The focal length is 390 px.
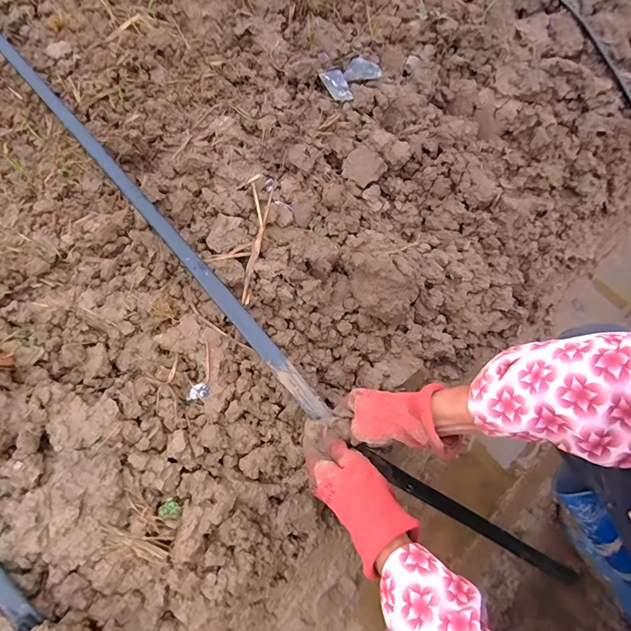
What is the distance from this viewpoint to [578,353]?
322mm

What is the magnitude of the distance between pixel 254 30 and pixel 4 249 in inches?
29.03

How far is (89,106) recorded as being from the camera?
2.162 feet

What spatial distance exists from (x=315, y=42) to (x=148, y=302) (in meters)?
0.664

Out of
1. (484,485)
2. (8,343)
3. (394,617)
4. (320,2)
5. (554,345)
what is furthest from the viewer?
(320,2)

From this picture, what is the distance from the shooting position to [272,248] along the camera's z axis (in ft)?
1.818

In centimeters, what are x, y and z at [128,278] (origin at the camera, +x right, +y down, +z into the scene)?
(-27.0, -5.3, 56.1)

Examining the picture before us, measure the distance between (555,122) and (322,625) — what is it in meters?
0.891

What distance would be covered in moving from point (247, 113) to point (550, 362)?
63.0 cm

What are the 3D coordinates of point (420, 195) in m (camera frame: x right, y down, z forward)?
(0.173, -0.199, 0.642)

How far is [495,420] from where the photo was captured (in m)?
0.348

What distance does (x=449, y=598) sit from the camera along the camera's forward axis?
311 mm

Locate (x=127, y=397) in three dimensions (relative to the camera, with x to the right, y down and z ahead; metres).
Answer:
(-0.245, 0.107, 0.504)

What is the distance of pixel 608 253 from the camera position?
2.580 feet

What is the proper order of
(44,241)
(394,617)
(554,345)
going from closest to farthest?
(394,617)
(554,345)
(44,241)

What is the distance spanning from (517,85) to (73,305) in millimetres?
804

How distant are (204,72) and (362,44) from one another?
1.098 feet

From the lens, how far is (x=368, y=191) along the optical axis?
63.9cm

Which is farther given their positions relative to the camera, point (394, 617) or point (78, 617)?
point (78, 617)

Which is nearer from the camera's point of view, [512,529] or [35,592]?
[35,592]

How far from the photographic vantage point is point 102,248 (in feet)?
1.876

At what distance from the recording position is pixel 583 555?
50.3cm
